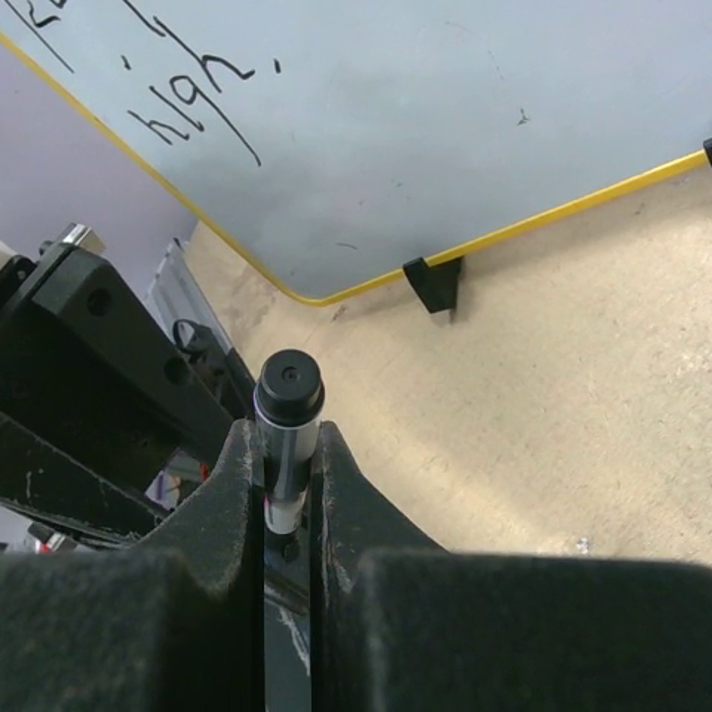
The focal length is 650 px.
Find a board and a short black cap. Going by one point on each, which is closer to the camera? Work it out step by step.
Board: pixel (374, 132), depth ≈ 29.1 cm
Short black cap: pixel (291, 386), depth ≈ 9.8 cm
Compare the depths: 9.8 < 29.1
Answer: short black cap
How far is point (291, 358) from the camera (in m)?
0.10
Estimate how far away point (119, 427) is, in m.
0.20
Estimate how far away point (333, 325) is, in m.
0.45
